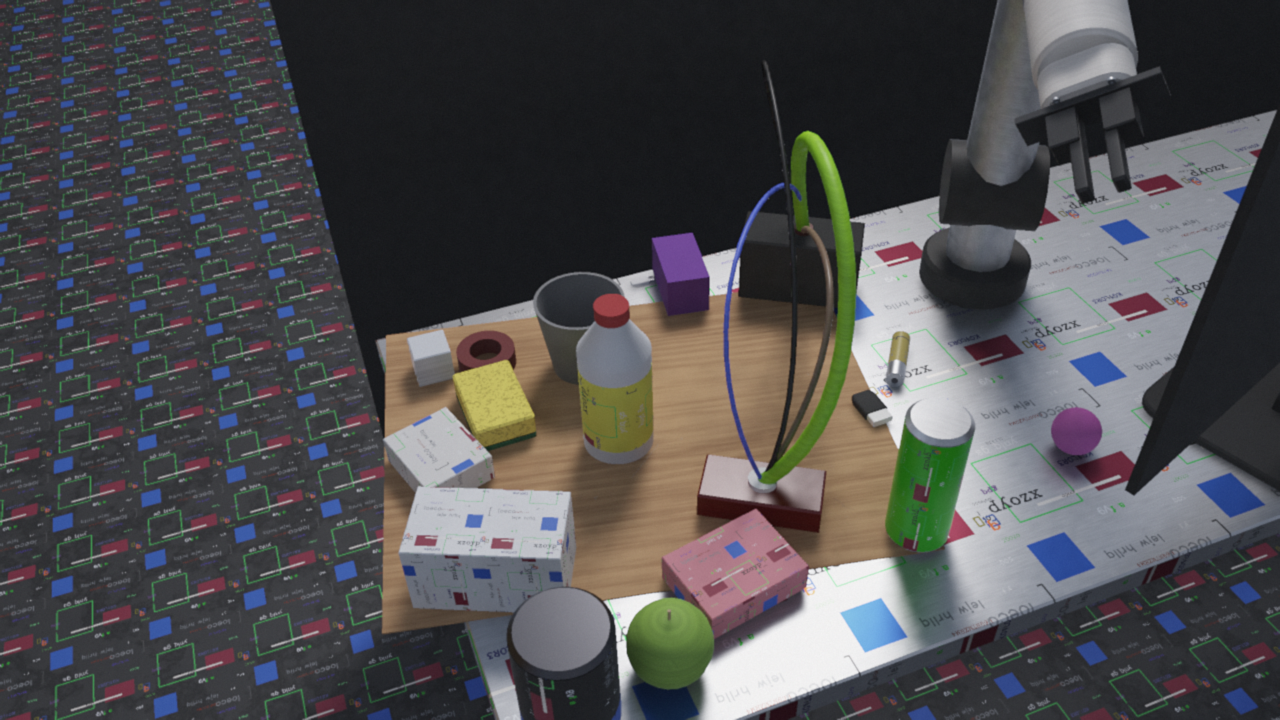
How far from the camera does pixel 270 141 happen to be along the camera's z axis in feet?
9.817

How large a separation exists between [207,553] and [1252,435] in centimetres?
163.9

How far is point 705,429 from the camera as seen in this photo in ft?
3.367

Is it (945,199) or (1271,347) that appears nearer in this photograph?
(1271,347)

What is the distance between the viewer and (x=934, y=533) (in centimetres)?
89.3

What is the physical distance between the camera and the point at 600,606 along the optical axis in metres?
0.751

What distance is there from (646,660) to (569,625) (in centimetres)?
8.3

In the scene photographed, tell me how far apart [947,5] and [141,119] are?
2443 millimetres

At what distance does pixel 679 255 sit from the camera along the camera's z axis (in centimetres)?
115.7

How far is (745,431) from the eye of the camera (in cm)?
102.3

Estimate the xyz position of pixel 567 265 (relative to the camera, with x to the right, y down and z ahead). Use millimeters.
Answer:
(-100, -131, 1524)

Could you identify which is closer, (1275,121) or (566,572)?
(1275,121)

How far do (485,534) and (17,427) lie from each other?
1.742 meters

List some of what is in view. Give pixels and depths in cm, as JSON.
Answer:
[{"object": "box", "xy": [439, 454], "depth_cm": 97.1}]

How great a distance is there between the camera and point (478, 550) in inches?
32.92

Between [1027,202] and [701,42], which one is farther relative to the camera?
[701,42]

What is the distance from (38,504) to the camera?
203.1 cm

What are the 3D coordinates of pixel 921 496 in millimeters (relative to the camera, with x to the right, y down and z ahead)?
(221, 107, 865)
